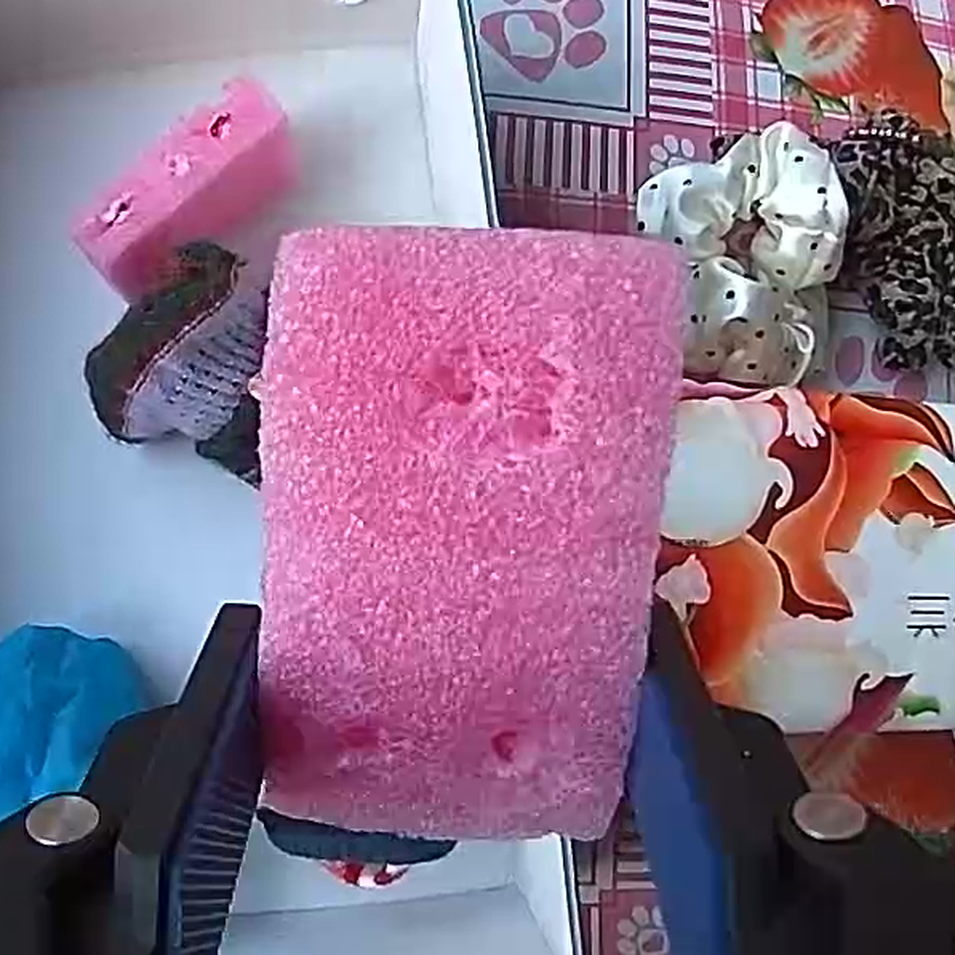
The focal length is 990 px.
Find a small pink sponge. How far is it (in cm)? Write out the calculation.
Pixel: (186, 173)
Opposite edges: (95, 267), (289, 115)
Size in pixels = sqrt((289 - 95)**2 + (267 - 115)**2) = 246 px
Actual size ~ 6.9 cm
Distance = focal length * actual size / size in pixels = 990 * 6.9 / 246 = 27.8 cm
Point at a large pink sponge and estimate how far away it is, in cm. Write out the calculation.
Pixel: (456, 527)
Opposite edges: (263, 530), (659, 539)
Size in pixels = sqrt((659 - 263)**2 + (539 - 530)**2) = 396 px
Actual size ~ 4.2 cm
Distance = focal length * actual size / size in pixels = 990 * 4.2 / 396 = 10.5 cm
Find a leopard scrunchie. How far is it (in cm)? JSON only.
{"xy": [923, 251], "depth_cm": 30.3}
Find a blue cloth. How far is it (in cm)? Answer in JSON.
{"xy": [3, 731], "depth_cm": 22.7}
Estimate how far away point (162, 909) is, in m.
0.07
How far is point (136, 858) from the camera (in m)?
0.07
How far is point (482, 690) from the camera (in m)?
0.10
